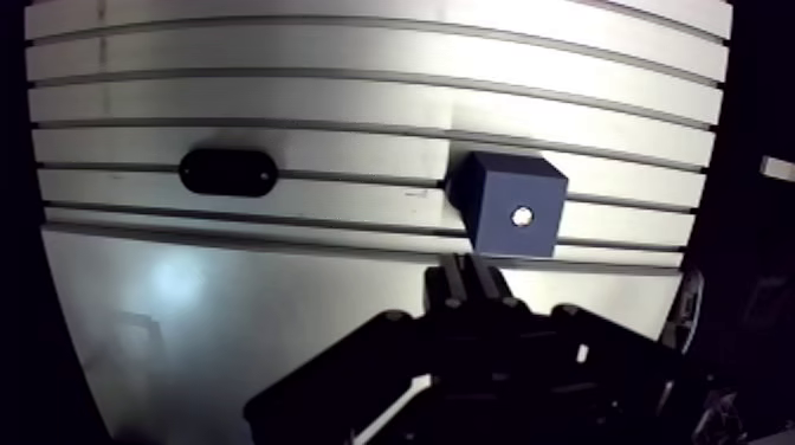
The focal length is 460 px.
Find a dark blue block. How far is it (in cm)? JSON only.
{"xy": [503, 185], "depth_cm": 36.3}
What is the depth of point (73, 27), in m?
0.37
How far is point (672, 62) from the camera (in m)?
0.38
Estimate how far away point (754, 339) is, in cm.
168.6
